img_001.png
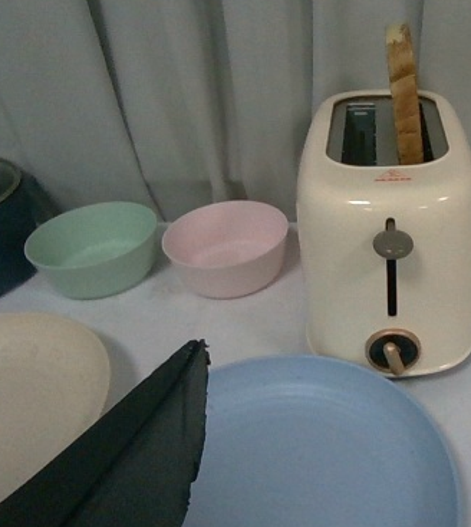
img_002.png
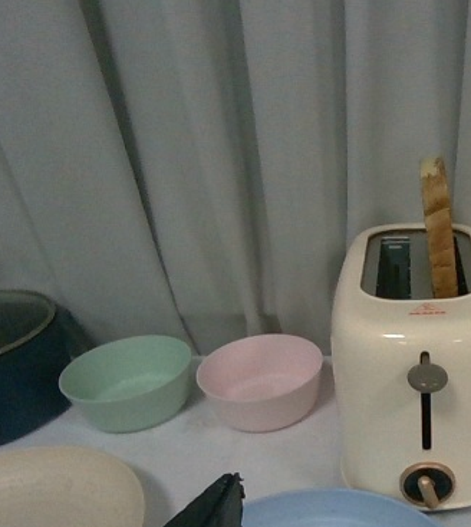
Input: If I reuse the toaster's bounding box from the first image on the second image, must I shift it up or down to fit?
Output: down
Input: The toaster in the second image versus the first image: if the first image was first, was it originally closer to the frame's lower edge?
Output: no
